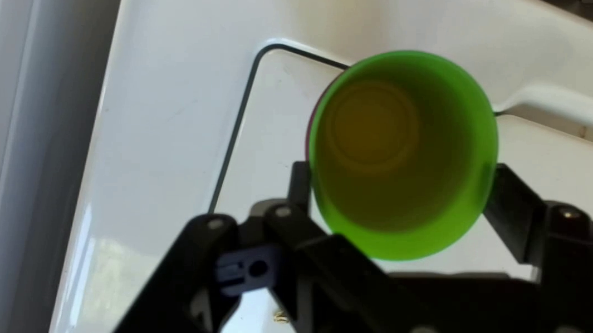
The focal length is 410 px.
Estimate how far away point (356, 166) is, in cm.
24.9
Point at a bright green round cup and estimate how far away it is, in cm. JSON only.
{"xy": [403, 138], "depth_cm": 24.4}
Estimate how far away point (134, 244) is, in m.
0.286
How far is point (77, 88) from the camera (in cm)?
36.5
